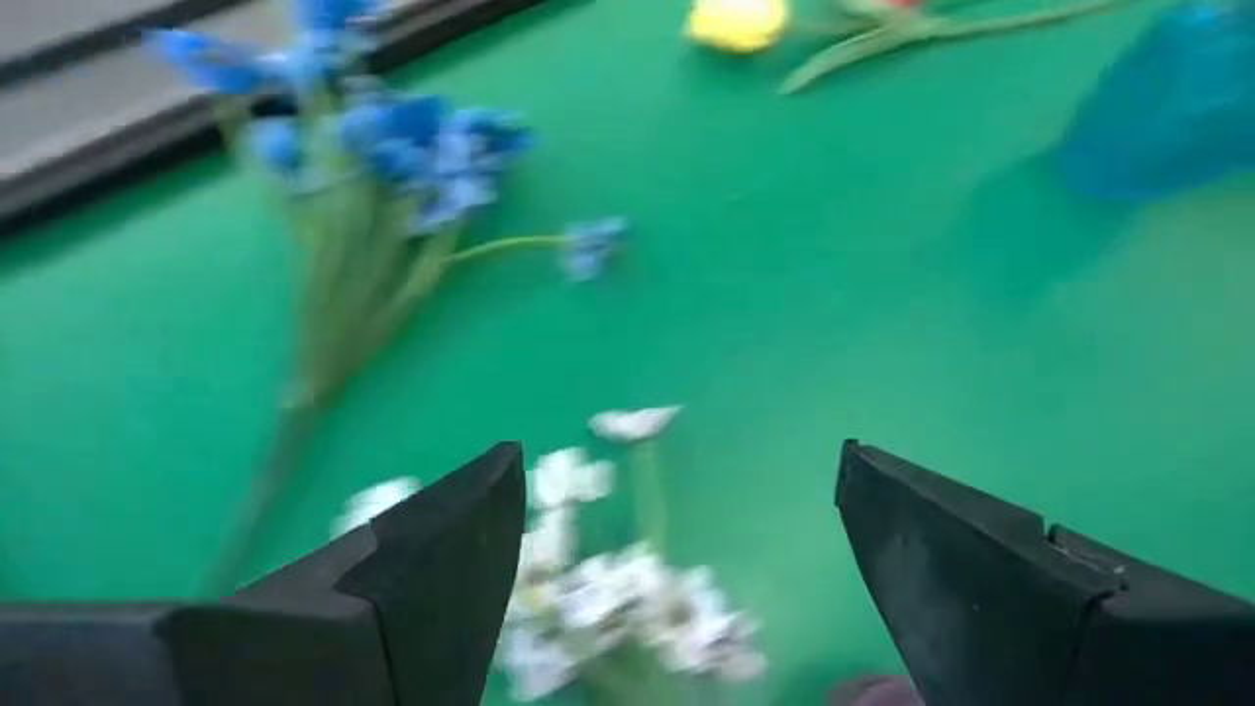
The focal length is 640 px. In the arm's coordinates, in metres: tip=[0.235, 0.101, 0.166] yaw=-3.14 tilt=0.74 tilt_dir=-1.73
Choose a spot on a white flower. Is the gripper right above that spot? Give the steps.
White flower: pixel (616, 424)
Going straight down, the gripper lands at: (602, 552)
Error right in the picture ≈ 0.004 m
Error up in the picture ≈ 0.051 m
Picture right, in the arm's axes = (cos(yaw), sin(yaw)) = (cos(-3.14), sin(-3.14)) = (-1.000, -0.002)
Picture up, in the arm's axes = (-sin(yaw), cos(yaw)) = (0.002, -1.000)
Move = error right × picture right + error up × picture up = 0.004 × (-1.000, -0.002) + 0.051 × (0.002, -1.000) = (-0.004, -0.051) m
Target = tip + move = (0.235, 0.101) + (-0.004, -0.051) = (0.231, 0.050) m
Length of the move = √((-0.004)² + (-0.051)²) = 0.051 m
Lined up (within 0.02 m)? 0.051 ≥ 0.02, so no
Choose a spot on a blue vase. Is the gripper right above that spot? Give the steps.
Blue vase: pixel (1161, 134)
Going straight down, the gripper lands at: (602, 552)
Error right in the picture ≈ 0.275 m
Error up in the picture ≈ 0.200 m
Picture right, in the arm's axes = (cos(yaw), sin(yaw)) = (cos(-3.14), sin(-3.14)) = (-1.000, -0.002)
Picture up, in the arm's axes = (-sin(yaw), cos(yaw)) = (0.002, -1.000)
Move = error right × picture right + error up × picture up = 0.275 × (-1.000, -0.002) + 0.200 × (0.002, -1.000) = (-0.275, -0.201) m
Target = tip + move = (0.235, 0.101) + (-0.275, -0.201) = (-0.040, -0.100) m
Length of the move = √((-0.275)² + (-0.201)²) = 0.341 m
Lined up (within 0.02 m)? 0.341 ≥ 0.02, so no
